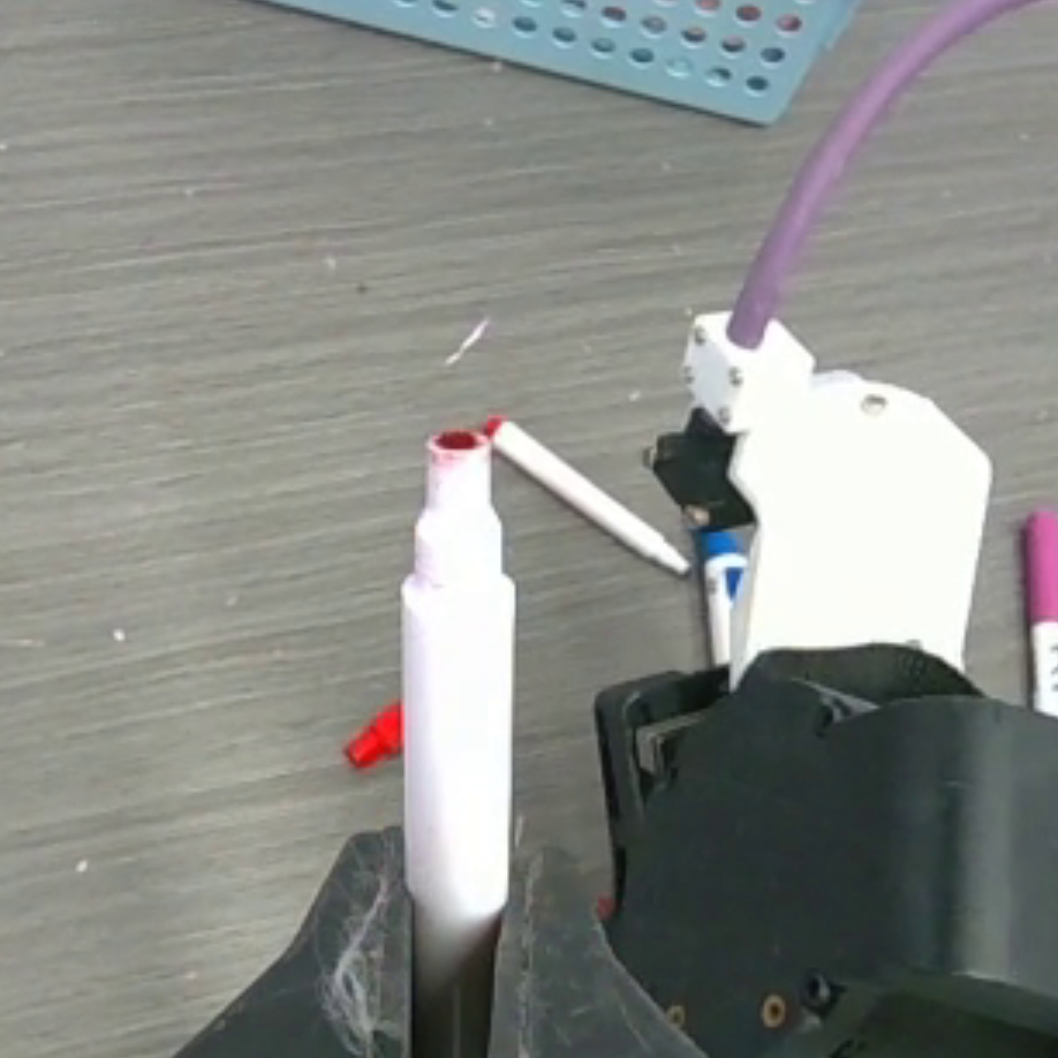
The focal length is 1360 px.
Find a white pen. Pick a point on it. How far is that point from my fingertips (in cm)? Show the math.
Where the fingertips would meet: at (441, 859), depth ≈ 14.9 cm
White pen: at (579, 499), depth ≈ 45.2 cm
Forward = object depth − fingertip depth = 45.2 − 14.9 = 30.3 cm
Right of the fingertips ≈ 4.1 cm
Down from the fingertips ≈ -8.5 cm
Straight-line distance = √(forward² + right² + down²) = √(30.3² + 4.1² + (-8.5)²) = 31.7 cm
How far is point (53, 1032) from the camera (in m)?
0.383
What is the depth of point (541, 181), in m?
0.498
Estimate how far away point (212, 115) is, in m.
0.485
